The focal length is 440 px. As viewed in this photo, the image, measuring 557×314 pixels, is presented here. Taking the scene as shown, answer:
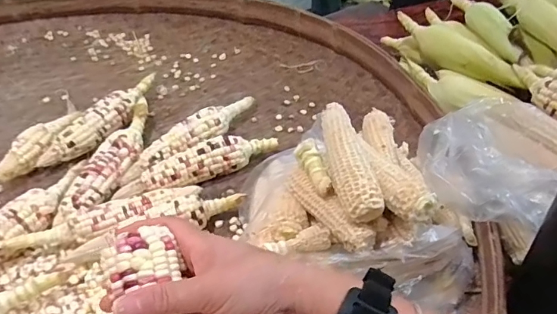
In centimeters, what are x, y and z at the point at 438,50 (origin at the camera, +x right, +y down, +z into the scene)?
(26.6, -17.5, 72.7)

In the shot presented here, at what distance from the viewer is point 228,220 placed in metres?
0.569

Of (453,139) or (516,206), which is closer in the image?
(516,206)

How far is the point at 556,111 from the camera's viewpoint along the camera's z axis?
57.8 cm

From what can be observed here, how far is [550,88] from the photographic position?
1.922 feet

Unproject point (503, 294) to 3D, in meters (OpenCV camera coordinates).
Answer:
(0.206, 0.125, 0.377)

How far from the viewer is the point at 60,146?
67.4cm

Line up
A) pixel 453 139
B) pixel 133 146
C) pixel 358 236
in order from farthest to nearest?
pixel 133 146 > pixel 453 139 > pixel 358 236

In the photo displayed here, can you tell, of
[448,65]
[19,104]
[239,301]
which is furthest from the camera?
[19,104]

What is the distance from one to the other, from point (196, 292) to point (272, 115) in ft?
1.603

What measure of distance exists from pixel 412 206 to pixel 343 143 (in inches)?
3.64

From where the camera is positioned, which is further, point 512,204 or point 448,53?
point 448,53

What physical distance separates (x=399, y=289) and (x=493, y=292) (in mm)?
87

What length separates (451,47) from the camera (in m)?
0.707

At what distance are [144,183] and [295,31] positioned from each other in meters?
0.420

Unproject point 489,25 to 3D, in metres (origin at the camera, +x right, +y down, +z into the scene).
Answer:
(0.370, -0.229, 0.762)

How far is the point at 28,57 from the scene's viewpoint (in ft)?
3.184

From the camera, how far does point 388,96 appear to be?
2.299 ft

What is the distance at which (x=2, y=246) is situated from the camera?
0.523m

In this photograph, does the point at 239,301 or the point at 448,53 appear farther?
the point at 448,53

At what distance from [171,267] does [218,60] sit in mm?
621

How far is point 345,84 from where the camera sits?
763 mm

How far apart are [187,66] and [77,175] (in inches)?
13.54
